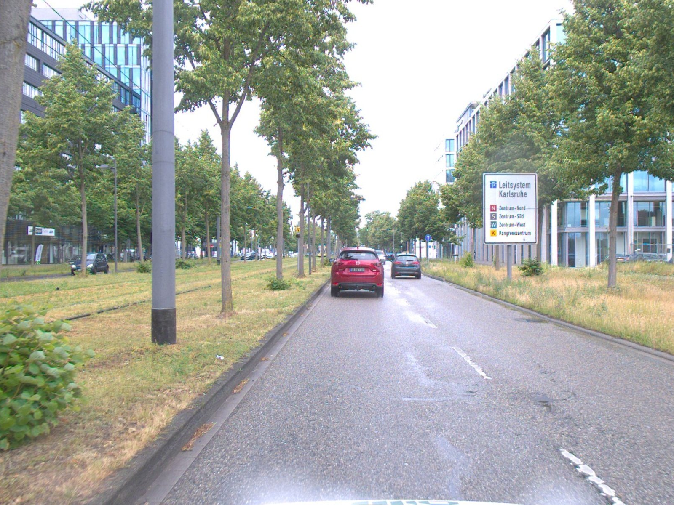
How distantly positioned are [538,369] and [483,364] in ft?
2.91

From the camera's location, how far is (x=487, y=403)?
22.5 feet

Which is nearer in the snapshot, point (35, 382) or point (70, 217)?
point (35, 382)

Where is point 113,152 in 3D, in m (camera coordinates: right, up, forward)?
(-12.16, 5.22, 37.67)

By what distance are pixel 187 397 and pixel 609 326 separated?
9710 millimetres

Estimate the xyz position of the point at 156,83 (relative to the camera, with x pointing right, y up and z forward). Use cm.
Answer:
(-251, 224, 958)

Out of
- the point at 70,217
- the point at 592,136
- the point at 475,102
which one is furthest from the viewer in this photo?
the point at 70,217

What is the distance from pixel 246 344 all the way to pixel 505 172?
22.3 meters

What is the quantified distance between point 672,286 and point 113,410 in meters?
23.6

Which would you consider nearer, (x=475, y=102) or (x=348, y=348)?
(x=348, y=348)

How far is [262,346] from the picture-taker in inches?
393

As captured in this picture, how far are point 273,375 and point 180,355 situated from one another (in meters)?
1.38

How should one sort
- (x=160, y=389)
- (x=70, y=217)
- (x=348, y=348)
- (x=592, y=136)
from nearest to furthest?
(x=160, y=389), (x=348, y=348), (x=592, y=136), (x=70, y=217)

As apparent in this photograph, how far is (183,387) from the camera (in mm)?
6766

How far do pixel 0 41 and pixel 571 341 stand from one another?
10.2 metres

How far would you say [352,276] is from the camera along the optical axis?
883 inches

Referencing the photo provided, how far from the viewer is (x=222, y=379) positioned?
7.51 metres

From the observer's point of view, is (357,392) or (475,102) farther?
(475,102)

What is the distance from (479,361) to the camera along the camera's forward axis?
972 cm

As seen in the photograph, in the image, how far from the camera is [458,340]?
1186cm

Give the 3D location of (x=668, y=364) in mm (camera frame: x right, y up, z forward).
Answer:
(4689, -1511, 9434)

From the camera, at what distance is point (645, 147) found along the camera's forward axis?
891 inches

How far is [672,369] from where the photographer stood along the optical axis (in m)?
9.00
